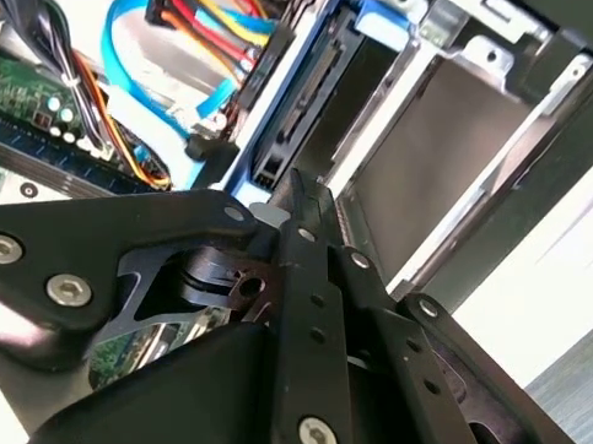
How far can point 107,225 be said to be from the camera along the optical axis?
86 mm

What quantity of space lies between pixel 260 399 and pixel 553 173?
138 millimetres

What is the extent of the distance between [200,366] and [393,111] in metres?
0.128

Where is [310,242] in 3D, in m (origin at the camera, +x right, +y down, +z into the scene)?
(0.003, 0.005, 0.120)

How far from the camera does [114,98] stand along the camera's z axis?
5.00 inches

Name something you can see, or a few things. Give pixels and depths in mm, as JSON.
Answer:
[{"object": "drive cage", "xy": [453, 126], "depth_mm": 247}, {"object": "disk", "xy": [300, 109], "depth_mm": 174}]

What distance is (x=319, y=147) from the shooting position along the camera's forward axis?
18.1 cm

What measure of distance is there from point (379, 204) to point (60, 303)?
0.242 meters

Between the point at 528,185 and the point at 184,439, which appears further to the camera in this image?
the point at 528,185

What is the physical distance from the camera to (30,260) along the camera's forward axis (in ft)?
0.229

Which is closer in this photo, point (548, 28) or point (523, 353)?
point (548, 28)

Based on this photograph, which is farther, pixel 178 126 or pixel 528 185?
pixel 528 185

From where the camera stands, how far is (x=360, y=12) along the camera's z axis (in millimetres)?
157

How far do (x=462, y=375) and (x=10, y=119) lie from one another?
1.019 ft

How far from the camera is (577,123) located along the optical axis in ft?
0.520

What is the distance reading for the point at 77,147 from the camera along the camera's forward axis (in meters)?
0.305

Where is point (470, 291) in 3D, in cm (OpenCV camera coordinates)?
(6.7, 2.7, 18.9)

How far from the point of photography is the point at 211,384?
0.233ft
